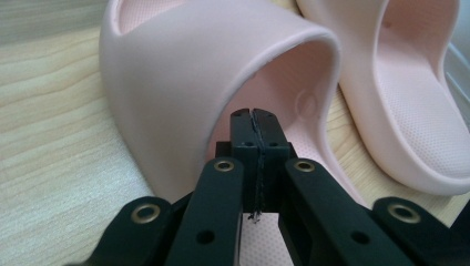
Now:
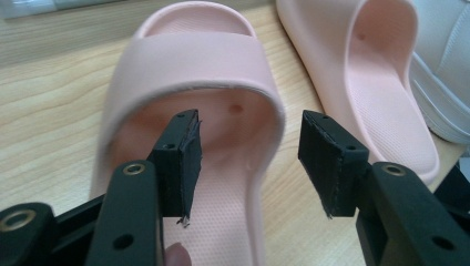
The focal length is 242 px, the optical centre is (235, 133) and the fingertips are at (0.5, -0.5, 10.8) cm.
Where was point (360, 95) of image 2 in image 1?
[390, 88]
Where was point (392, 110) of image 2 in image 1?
[427, 105]
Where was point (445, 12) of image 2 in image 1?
out of view
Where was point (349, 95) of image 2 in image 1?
[378, 87]
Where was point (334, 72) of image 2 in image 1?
[360, 62]
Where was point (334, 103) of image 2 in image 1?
[360, 97]
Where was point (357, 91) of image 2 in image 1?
[386, 83]
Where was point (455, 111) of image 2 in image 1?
out of view
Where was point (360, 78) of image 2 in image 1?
[389, 69]
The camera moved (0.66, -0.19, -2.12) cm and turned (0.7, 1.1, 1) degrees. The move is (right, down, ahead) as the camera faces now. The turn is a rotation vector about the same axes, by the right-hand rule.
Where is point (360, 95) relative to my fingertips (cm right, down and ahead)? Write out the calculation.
Same point in image 1: (390, 88)
Lens distortion: small
Corrected for the turn = (390, 88) rotated by (-0.7, -1.1, -1) degrees = (382, 89)
Parallax in x = 382 - 360 = 22 px
Pixels from centre = 382 - 235 = 147 px
Depth = (focal length · move right - pixels from centre · move ahead) / parallax = (242 · 0.66 - 147 · (-2.12)) / 22 = (159.72 - (-311.64)) / 22 = 471.36 / 22 = 21.4 cm
Right of the camera ≈ 11.2 cm
Down from the camera ≈ -3.3 cm
From the fingertips = (right, down, depth) - fingertips = (11.2, -3.3, 21.4) - (0.5, -0.5, 10.8) = (10.7, -2.8, 10.6) cm
Would the fingertips close on that exact spot? no
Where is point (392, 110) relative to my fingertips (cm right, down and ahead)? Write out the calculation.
Same point in image 1: (427, 105)
Lens distortion: small
Corrected for the turn = (427, 105) rotated by (-0.7, -1.1, -1) degrees = (419, 105)
Parallax in x = 419 - 392 = 27 px
Pixels from centre = 419 - 235 = 184 px
Depth = (focal length · move right - pixels from centre · move ahead) / parallax = (242 · 0.66 - 184 · (-2.12)) / 27 = (159.72 - (-390.08)) / 27 = 549.8 / 27 = 20.4 cm
Right of the camera ≈ 13.5 cm
Down from the camera ≈ -2.0 cm
From the fingertips = (right, down, depth) - fingertips = (13.5, -2.0, 20.4) - (0.5, -0.5, 10.8) = (13.0, -1.5, 9.6) cm
Would the fingertips close on that exact spot? no
